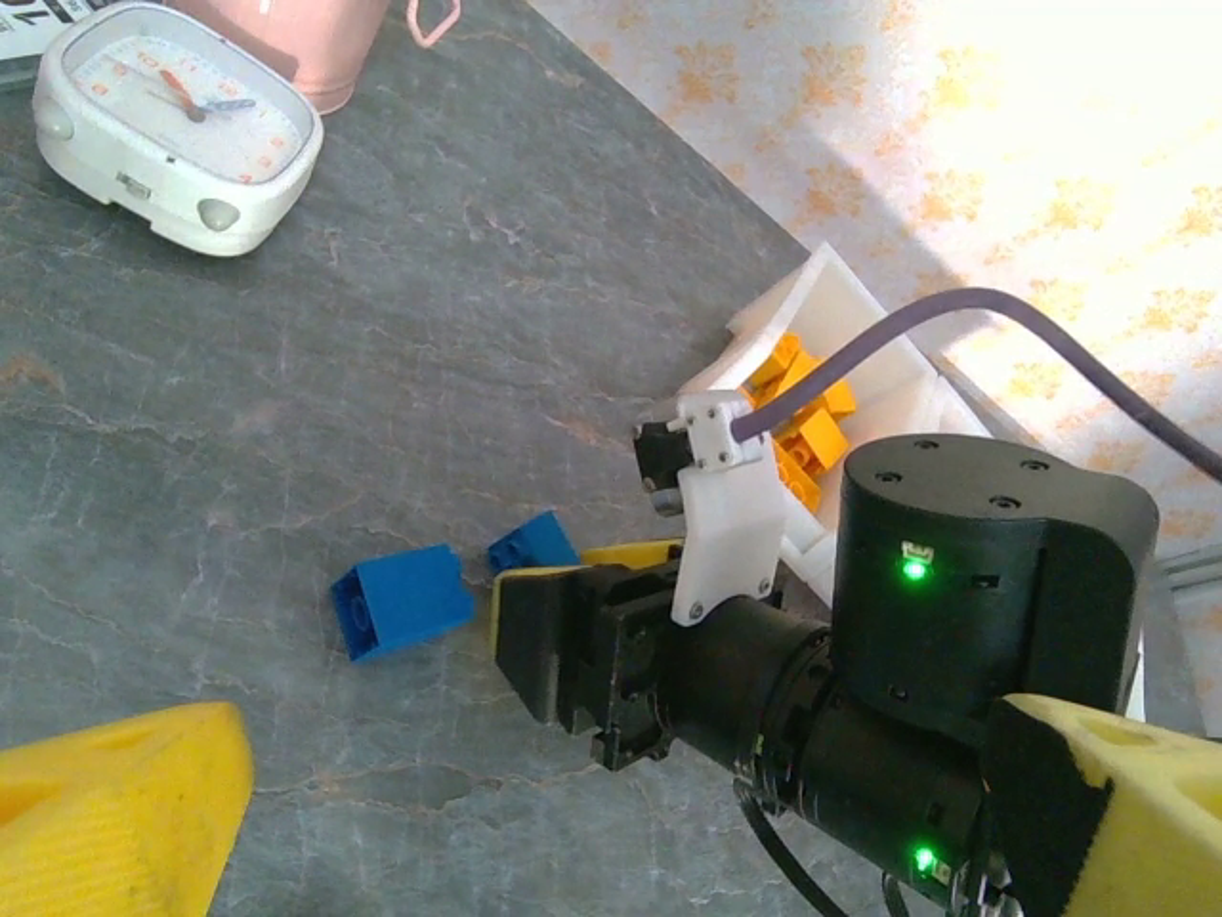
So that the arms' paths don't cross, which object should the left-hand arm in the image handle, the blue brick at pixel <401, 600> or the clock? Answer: the clock
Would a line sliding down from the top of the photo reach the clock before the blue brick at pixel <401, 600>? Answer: yes
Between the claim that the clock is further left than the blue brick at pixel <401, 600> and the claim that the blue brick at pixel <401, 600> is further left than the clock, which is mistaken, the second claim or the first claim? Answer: the second claim
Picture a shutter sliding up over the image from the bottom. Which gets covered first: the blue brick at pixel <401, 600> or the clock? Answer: the blue brick
